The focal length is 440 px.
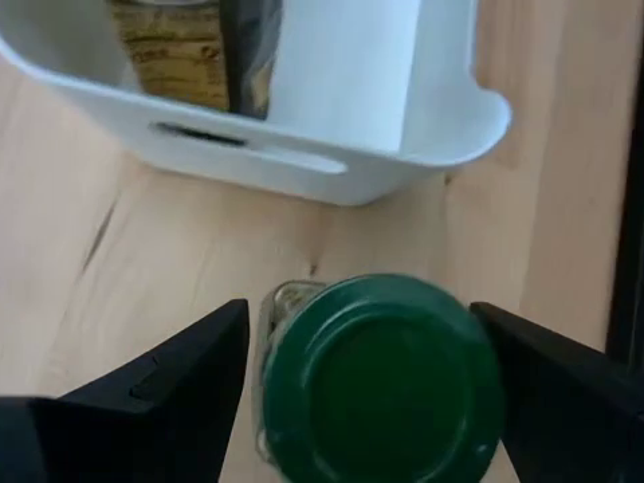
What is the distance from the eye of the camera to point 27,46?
4.20 inches

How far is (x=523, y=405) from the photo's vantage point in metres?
0.08

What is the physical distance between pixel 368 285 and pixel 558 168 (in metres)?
0.18

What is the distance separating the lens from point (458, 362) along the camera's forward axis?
78 mm

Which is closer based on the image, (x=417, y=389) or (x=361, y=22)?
(x=417, y=389)

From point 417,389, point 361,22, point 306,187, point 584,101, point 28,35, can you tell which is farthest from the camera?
point 584,101

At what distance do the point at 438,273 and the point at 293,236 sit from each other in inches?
2.69

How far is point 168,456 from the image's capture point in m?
0.06

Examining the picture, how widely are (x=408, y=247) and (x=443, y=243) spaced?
0.056 feet

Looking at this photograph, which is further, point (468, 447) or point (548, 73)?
point (548, 73)

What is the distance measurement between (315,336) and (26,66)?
0.296 ft

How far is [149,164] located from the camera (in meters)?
0.18

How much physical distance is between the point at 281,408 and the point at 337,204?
12.7 centimetres

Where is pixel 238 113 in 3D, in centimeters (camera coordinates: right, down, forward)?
(-2.9, -4.4, 14.8)

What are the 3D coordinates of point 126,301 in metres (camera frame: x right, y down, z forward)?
(-0.080, 0.024, 0.174)

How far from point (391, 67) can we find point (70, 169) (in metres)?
0.15

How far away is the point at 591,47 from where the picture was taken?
235 millimetres

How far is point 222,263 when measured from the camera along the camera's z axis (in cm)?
18.3

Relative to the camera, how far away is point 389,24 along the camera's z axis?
211 millimetres

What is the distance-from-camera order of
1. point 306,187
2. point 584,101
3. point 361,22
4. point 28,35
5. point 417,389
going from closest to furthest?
1. point 417,389
2. point 28,35
3. point 306,187
4. point 361,22
5. point 584,101

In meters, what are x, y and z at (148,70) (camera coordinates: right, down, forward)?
(-0.049, -0.048, 0.121)

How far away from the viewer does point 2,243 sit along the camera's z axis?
16.8 cm

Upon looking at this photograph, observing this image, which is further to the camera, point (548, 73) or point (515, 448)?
point (548, 73)
